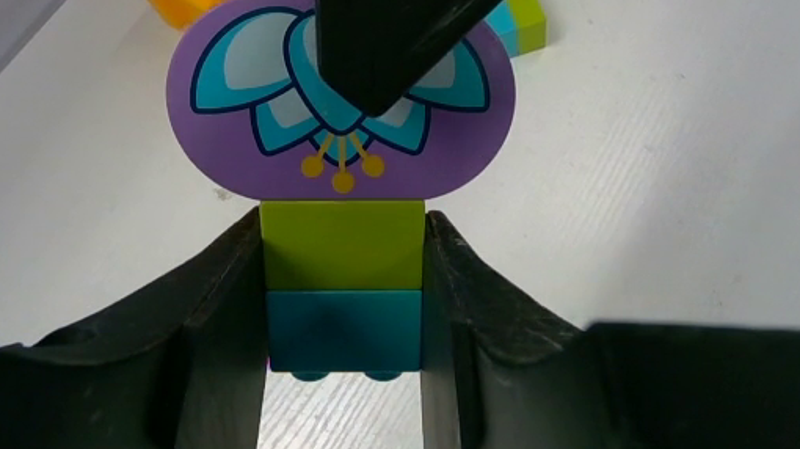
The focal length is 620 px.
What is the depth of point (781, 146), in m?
0.348
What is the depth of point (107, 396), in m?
0.053
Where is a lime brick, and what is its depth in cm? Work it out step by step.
Position in the image: (356, 245)
Edges: (264, 245), (422, 245)
Span in the image = 422 - 264 = 158 px
Physical span: about 3.1 cm
Depth = focal length * physical span / span in the image = 620 * 3.1 / 158 = 12.2 cm
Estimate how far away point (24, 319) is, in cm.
41.8
